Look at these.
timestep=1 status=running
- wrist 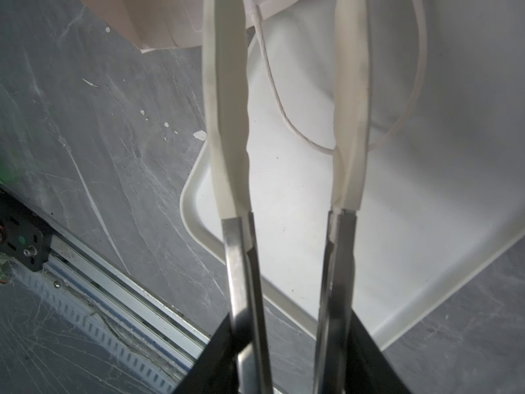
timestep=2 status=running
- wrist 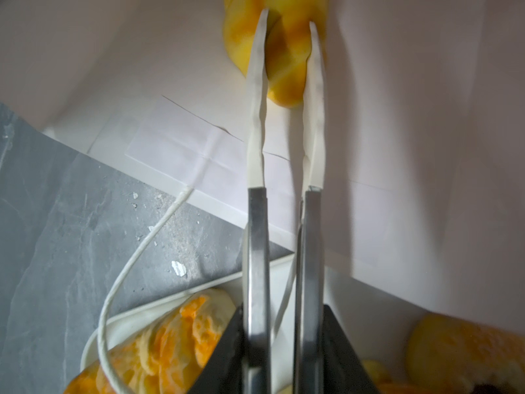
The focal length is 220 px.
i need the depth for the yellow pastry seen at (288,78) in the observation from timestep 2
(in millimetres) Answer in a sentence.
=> The z-distance from the camera to the yellow pastry seen at (288,78) in the observation from timestep 2 is 123 mm.
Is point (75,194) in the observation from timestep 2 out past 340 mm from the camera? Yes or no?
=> no
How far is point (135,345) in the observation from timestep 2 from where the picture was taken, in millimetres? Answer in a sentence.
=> The distance from the camera to point (135,345) in the observation from timestep 2 is 142 mm.
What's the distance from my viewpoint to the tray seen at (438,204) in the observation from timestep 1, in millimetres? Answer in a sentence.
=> The tray seen at (438,204) in the observation from timestep 1 has a depth from the camera of 146 mm.
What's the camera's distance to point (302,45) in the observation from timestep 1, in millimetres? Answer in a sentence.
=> Relative to the camera, point (302,45) in the observation from timestep 1 sits at a depth of 154 mm.
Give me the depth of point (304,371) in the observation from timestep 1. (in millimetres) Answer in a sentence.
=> Point (304,371) in the observation from timestep 1 is at a depth of 236 mm.
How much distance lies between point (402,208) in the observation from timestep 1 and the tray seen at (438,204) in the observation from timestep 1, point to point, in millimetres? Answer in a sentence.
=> As the crow flies, point (402,208) in the observation from timestep 1 to the tray seen at (438,204) in the observation from timestep 1 is 24 mm.
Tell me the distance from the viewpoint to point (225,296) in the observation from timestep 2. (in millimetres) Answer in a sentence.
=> The estimated depth of point (225,296) in the observation from timestep 2 from the camera is 159 mm.
